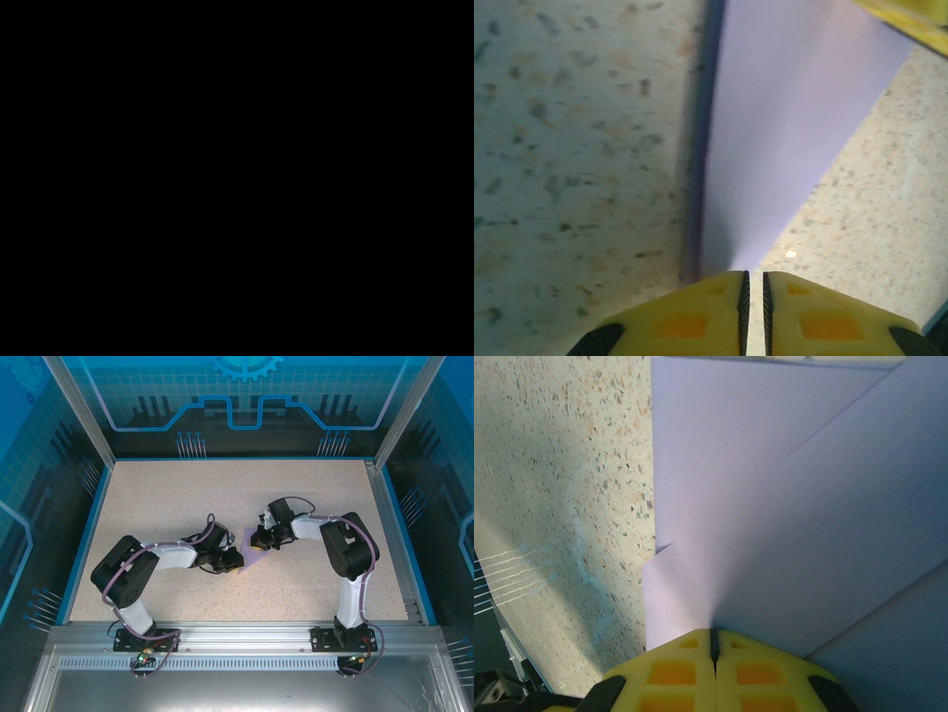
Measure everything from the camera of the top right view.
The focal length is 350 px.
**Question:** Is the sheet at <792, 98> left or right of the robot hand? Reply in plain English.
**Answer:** Easy: right.

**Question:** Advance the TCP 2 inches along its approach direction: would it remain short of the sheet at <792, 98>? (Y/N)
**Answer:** N

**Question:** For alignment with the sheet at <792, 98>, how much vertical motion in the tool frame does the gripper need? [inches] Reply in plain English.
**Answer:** Around 1.7 inches up, I think.

